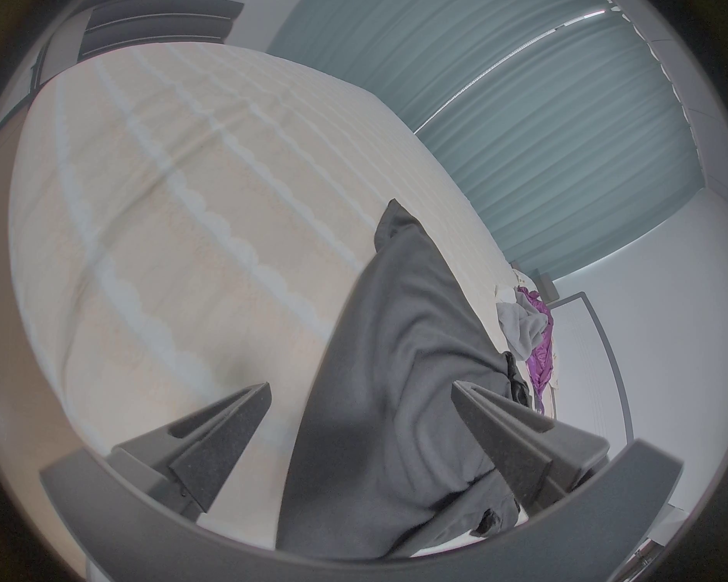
I'm trying to figure out if point [410, 141] or point [481, 365] is closer to the camera. Which? -> point [481, 365]
What's the camera depth reading for point [207, 309]? Round it. -> 10cm
Looking at this photo, is point [327, 350] or point [381, 270] farther from where the picture was taken? -> point [381, 270]
camera to point [441, 149] distance pls
Round it. -> 120cm
Distance from point [441, 149] to point [327, 350]? Round it. -> 162cm
